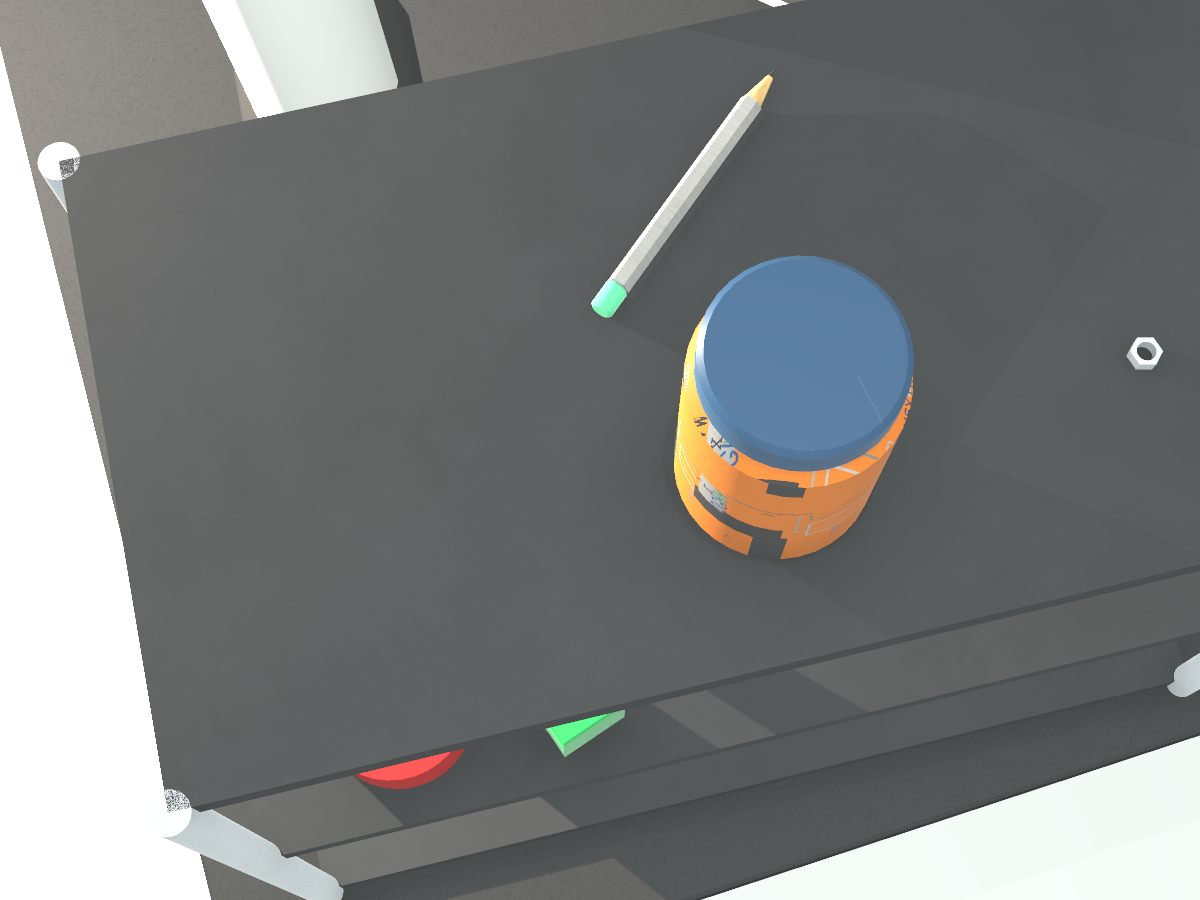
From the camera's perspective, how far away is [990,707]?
0.921m

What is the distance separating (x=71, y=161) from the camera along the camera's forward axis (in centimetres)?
64.4

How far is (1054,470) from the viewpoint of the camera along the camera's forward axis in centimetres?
60.8

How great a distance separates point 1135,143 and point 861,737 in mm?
376

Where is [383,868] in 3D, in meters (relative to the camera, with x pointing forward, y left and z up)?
(0.898, 0.107, -0.206)

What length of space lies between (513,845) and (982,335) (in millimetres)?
410

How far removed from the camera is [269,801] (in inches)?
29.21

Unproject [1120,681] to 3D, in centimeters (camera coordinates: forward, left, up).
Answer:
(92.5, -26.4, -11.7)

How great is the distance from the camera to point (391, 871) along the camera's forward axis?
89.7cm

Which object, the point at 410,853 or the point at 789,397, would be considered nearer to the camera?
the point at 789,397

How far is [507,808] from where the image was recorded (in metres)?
0.906

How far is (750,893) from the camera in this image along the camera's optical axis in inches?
61.43

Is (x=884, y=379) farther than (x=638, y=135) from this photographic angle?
No

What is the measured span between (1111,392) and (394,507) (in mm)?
244

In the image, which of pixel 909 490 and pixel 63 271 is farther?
pixel 63 271

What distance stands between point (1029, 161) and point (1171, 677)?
15.04 inches

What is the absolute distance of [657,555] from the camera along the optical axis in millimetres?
600
